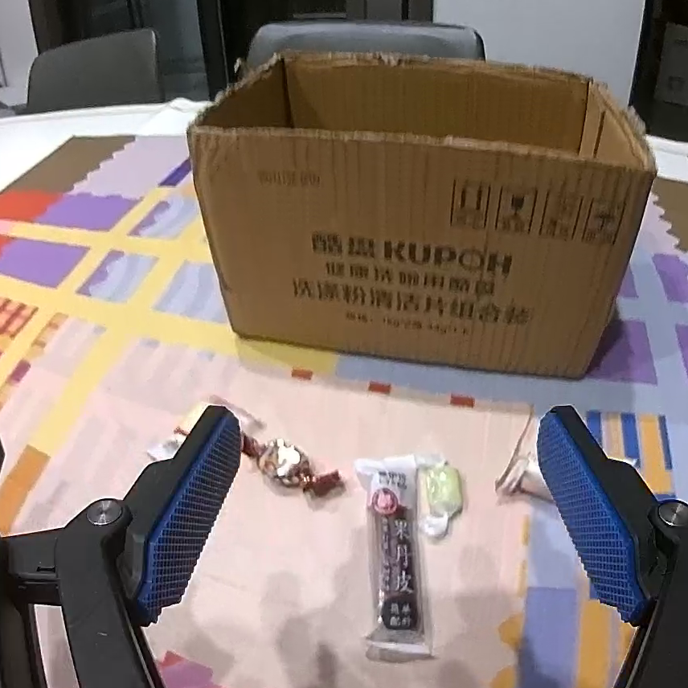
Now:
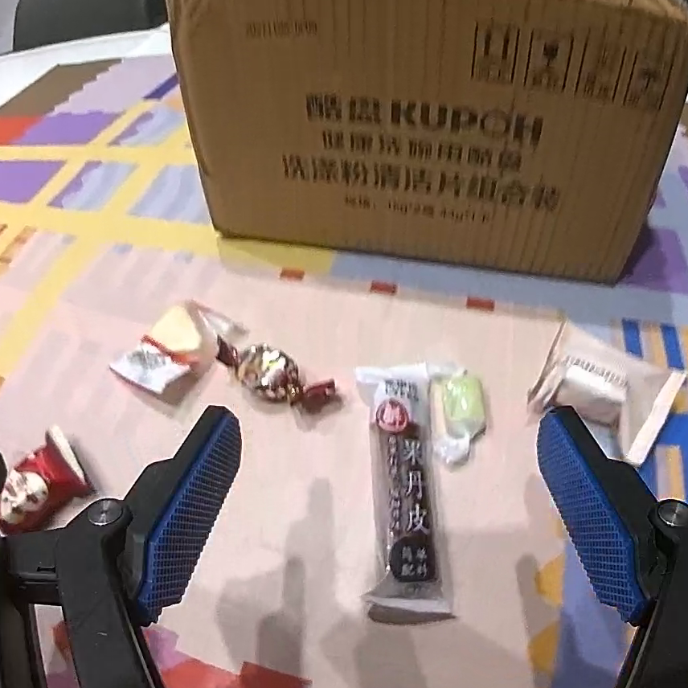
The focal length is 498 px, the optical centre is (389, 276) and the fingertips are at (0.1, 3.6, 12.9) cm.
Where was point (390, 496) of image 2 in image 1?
[382, 564]
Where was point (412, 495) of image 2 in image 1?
[400, 564]
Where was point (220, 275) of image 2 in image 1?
[239, 373]
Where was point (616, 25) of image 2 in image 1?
[574, 178]
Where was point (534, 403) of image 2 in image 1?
[503, 488]
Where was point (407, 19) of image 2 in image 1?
[396, 177]
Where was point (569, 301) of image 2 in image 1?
[539, 396]
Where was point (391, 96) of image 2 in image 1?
[384, 237]
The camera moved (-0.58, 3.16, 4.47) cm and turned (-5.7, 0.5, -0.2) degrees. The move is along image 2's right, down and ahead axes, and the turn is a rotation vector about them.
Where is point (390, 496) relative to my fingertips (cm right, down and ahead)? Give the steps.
In image 1: (382, 564)
Lens distortion: too large to triangulate
Estimated depth ≈ 16.3 cm
Right of the camera ≈ 0.1 cm
Down from the camera ≈ 7.8 cm
From the fingertips = (right, down, depth) − fingertips = (0.1, 7.8, 16.3) − (0.1, 3.6, 12.9) = (0.0, 4.2, 3.4) cm
Between the fingers? no
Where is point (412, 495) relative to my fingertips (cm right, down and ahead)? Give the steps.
In image 1: (400, 564)
Lens distortion: large, but it mostly cancels out here
With the camera's turn undone = (400, 564) rotated by (5.7, -0.5, 0.2) degrees = (394, 501)
Disparity in x = 394 − 412 = -18 px
Pixels from centre = 394 − 389 = 5 px
Depth = (focal length × move right − pixels from centre × move ahead) ÷ disparity = (498 × (-0.58) − 5 × 4.47) ÷ (-18) = (-288.84 − 22.35) ÷ (-18) = -311.19 ÷ (-18) = 17.3 cm
Right of the camera ≈ 0.9 cm
Down from the camera ≈ 8.2 cm
From the fingertips = (right, down, depth) − fingertips = (0.9, 8.2, 17.3) − (0.1, 3.6, 12.9) = (0.8, 4.6, 4.4) cm
Between the fingers? no
